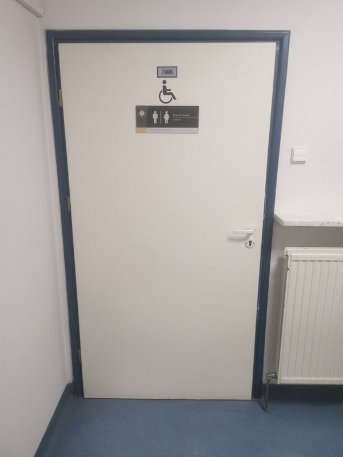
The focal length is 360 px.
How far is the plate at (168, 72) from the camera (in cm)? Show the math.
Endpoints: (156, 72), (177, 72)
Actual size ≈ 10.2 cm
Apparent size = 177 − 156 = 21 px
Depth = focal length × actual size ÷ apparent size = 360 × 10.2 ÷ 21 = 174.9 cm
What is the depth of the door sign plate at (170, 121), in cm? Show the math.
Endpoints: (135, 119), (199, 119)
Actual size ≈ 32.1 cm
Apparent size = 199 − 135 = 64 px
Depth = focal length × actual size ÷ apparent size = 360 × 32.1 ÷ 64 = 180.6 cm
